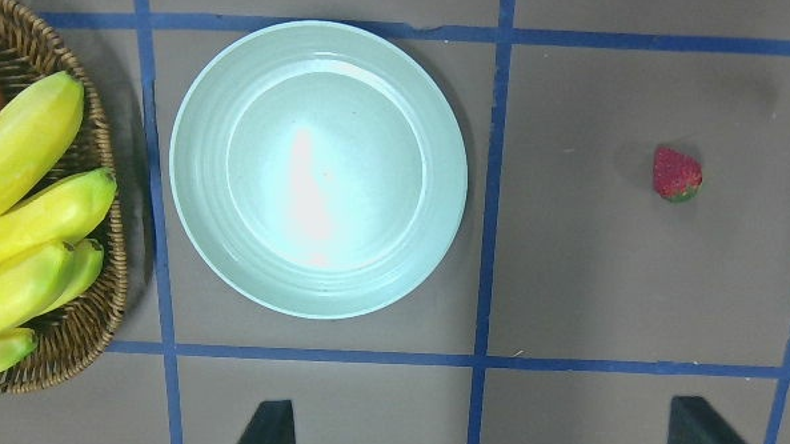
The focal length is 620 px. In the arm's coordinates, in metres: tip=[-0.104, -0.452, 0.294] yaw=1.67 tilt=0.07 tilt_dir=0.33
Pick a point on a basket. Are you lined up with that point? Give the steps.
Basket: at (76, 331)
Where the gripper would land: (454, 207)
Gap right in the image ≈ -0.272 m
Gap up in the image ≈ -0.086 m
Image right, in the arm's axes = (cos(yaw), sin(yaw)) = (cos(1.67), sin(1.67)) = (-0.099, 0.995)
Image up, in the arm's axes = (-sin(yaw), cos(yaw)) = (-0.995, -0.099)
Move = gap right × image right + gap up × image up = -0.272 × (-0.099, 0.995) + (-0.086) × (-0.995, -0.099) = (0.112, -0.262) m
Goal = tip + move = (-0.104, -0.452) + (0.112, -0.262) = (0.008, -0.714) m
Distance to move = √(0.112² + (-0.262)²) = 0.285 m
Lined up (within 0.02 m)? 0.285 ≥ 0.02, so no
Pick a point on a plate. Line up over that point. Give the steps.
Plate: at (320, 155)
Where the gripper would land: (454, 207)
Gap right in the image ≈ -0.091 m
Gap up in the image ≈ 0.034 m
Image right, in the arm's axes = (cos(yaw), sin(yaw)) = (cos(1.67), sin(1.67)) = (-0.099, 0.995)
Image up, in the arm's axes = (-sin(yaw), cos(yaw)) = (-0.995, -0.099)
Move = gap right × image right + gap up × image up = -0.091 × (-0.099, 0.995) + 0.034 × (-0.995, -0.099) = (-0.025, -0.094) m
Goal = tip + move = (-0.104, -0.452) + (-0.025, -0.094) = (-0.129, -0.546) m
Distance to move = √((-0.025)² + (-0.094)²) = 0.097 m
Lined up to begin with (within 0.02 m)? 0.097 ≥ 0.02, so no
